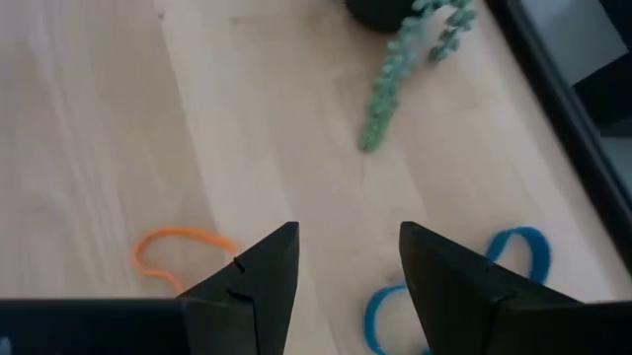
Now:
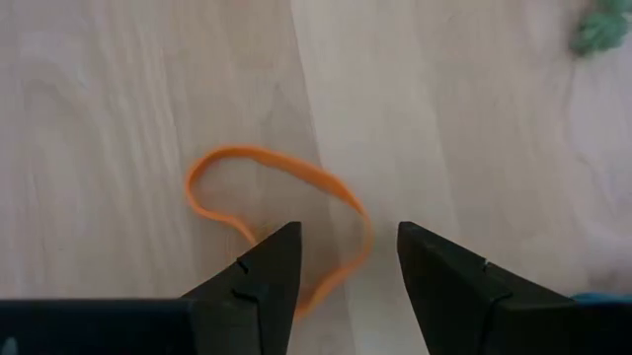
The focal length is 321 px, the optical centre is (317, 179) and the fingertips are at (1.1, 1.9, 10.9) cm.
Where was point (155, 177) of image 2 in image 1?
[114, 253]
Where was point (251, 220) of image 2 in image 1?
[178, 275]
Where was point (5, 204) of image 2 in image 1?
[6, 282]
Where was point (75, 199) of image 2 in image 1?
[58, 272]
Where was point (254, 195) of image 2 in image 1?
[179, 259]
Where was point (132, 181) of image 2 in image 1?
[98, 257]
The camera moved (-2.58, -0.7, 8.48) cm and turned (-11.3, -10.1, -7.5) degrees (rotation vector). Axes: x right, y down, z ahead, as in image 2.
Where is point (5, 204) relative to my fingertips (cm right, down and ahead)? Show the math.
In image 1: (6, 282)
Lens distortion: small
With the camera's turn undone = (6, 282) rotated by (11.3, 10.1, 7.5) degrees = (102, 176)
Parallax in x = 102 - 5 = 97 px
Pixels from centre = 102 - 317 = -215 px
Depth = (focal length * move right - pixels from centre * move ahead) / parallax = (321 * (-2.58) - (-215) * 8.48) / 97 = (-828.18 - (-1823.2)) / 97 = 995.02 / 97 = 10.3 cm
Right of the camera = (x - centre x) * depth / focal length = (5 - 317) * 10.3 / 321 = -10.0 cm
Down from the camera = (y - centre y) * depth / focal length = (204 - 179) * 10.3 / 321 = 0.8 cm
Offset = (right, down, depth) - fingertips = (-10.0, 0.8, 10.3) - (1.1, 1.9, 10.9) = (-11.1, -1.1, -0.6) cm
Would the fingertips close on that exact spot? no
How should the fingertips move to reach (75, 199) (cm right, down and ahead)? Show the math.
In image 1: (58, 272)
Lens distortion: small
With the camera's turn undone = (58, 272) rotated by (11.3, 10.1, 7.5) degrees = (141, 174)
Parallax in x = 141 - 75 = 66 px
Pixels from centre = 141 - 317 = -176 px
Depth = (focal length * move right - pixels from centre * move ahead) / parallax = (321 * (-2.58) - (-176) * 8.48) / 66 = (-828.18 - (-1492.48)) / 66 = 664.3 / 66 = 10.1 cm
Right of the camera = (x - centre x) * depth / focal length = (75 - 317) * 10.1 / 321 = -7.6 cm
Down from the camera = (y - centre y) * depth / focal length = (199 - 179) * 10.1 / 321 = 0.6 cm
Offset = (right, down, depth) - fingertips = (-7.6, 0.6, 10.1) - (1.1, 1.9, 10.9) = (-8.7, -1.3, -0.8) cm
Would the fingertips close on that exact spot? no
